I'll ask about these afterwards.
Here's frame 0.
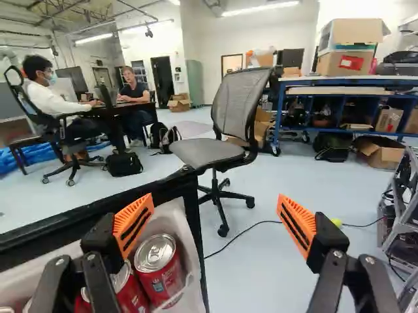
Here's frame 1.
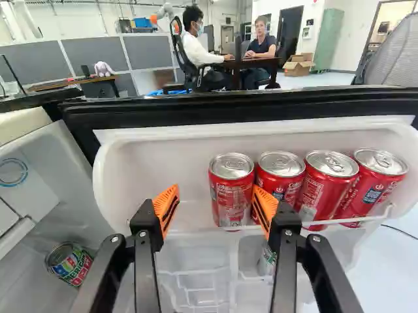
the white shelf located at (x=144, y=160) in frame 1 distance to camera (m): 0.21
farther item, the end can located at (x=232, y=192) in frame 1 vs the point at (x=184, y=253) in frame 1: point at (x=184, y=253) in frame 1
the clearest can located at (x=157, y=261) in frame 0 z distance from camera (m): 0.20
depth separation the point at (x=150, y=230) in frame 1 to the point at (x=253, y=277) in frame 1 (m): 0.19
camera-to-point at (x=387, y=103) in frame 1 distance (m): 0.18
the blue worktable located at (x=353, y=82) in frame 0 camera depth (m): 1.61
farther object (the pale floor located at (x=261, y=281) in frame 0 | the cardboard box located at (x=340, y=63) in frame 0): cardboard box
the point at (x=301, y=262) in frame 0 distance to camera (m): 0.90
